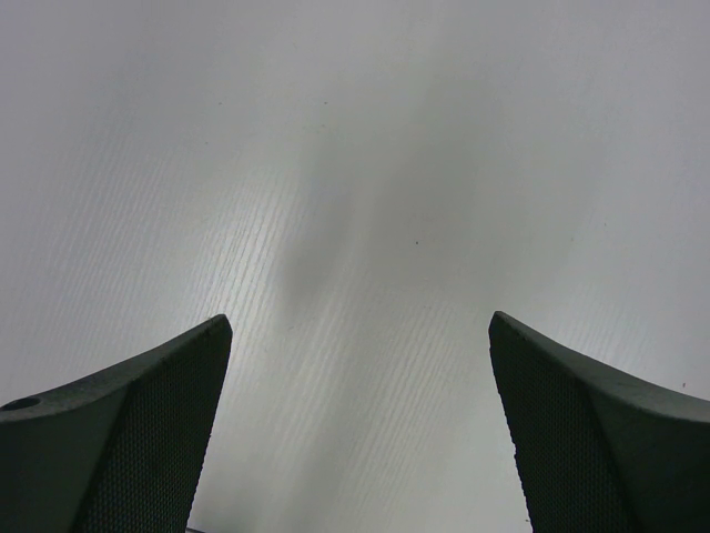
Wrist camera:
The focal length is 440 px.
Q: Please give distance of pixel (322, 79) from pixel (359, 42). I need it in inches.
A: 1.3 in
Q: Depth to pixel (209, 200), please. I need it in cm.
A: 26.9 cm
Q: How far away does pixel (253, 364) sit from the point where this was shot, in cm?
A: 28.1 cm
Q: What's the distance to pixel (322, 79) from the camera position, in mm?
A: 270 mm
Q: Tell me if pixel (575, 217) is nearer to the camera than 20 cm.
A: no
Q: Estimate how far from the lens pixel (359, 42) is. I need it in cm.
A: 27.0 cm
